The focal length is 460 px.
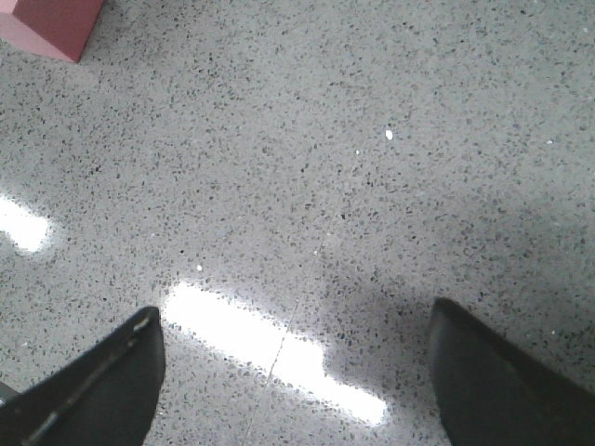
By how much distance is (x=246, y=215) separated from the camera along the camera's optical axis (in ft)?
0.919

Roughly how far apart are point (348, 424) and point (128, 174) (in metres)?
0.205

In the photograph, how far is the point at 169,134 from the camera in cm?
30.6

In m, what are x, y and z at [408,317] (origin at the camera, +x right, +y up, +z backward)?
(0.061, -0.056, -0.244)

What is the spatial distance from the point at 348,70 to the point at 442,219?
109mm

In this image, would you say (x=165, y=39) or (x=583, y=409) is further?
(x=165, y=39)

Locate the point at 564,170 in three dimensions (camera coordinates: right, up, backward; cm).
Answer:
(14.1, 2.2, -24.2)

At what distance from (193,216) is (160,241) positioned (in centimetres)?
2.7

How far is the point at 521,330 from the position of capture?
0.230m

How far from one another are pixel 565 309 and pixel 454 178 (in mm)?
85

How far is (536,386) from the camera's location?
7.6cm

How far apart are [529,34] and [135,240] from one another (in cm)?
26.6

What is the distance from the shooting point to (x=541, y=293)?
0.232 metres

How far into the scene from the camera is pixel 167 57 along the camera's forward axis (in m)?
0.320

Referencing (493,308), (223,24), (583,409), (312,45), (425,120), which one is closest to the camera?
(583,409)

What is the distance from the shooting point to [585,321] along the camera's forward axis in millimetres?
224

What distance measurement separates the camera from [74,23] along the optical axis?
325mm

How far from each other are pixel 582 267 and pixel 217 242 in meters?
0.198

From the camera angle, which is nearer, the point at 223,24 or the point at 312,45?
the point at 312,45

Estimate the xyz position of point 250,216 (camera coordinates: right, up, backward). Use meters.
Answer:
(-0.027, -0.002, -0.279)

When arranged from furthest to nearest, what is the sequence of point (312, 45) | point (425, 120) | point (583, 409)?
1. point (312, 45)
2. point (425, 120)
3. point (583, 409)

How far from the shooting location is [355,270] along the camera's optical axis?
257 millimetres

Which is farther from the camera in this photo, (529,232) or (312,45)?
(312,45)
